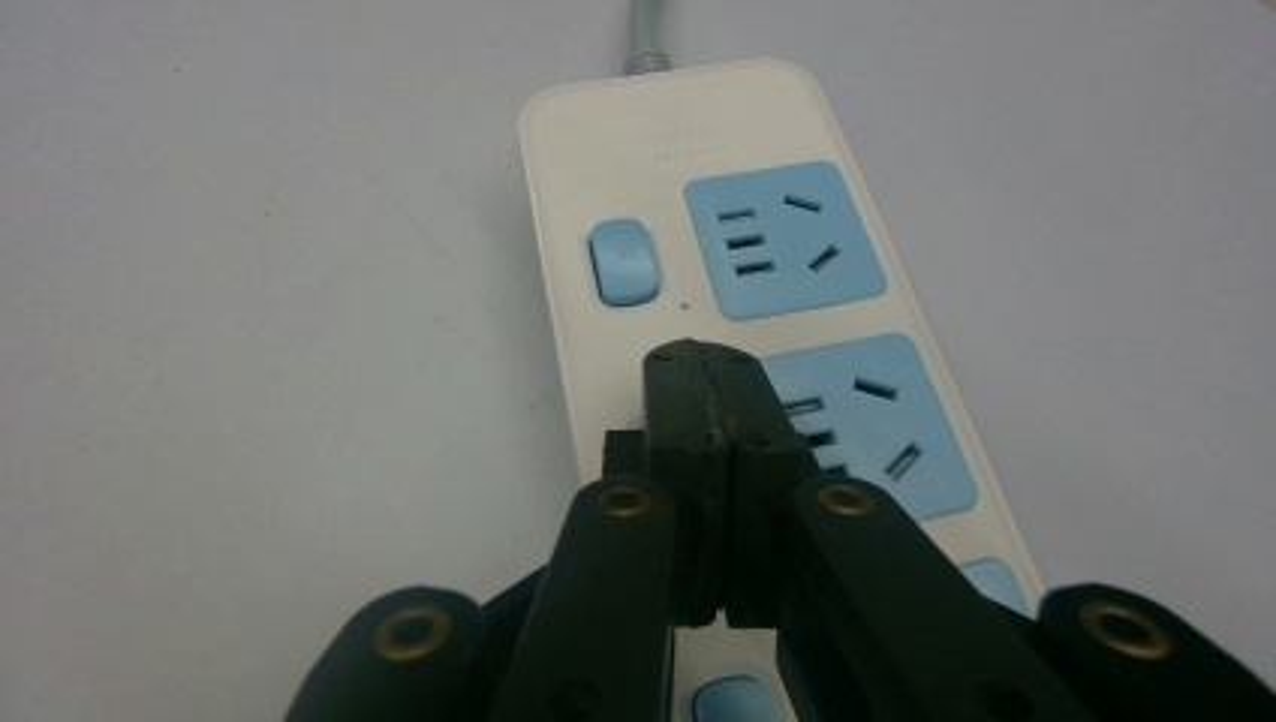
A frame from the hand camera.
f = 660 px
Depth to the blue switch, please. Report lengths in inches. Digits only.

5.0

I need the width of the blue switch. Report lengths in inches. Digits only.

0.5

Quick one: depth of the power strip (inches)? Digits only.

5.5

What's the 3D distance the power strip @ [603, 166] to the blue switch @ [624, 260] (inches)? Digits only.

1.0

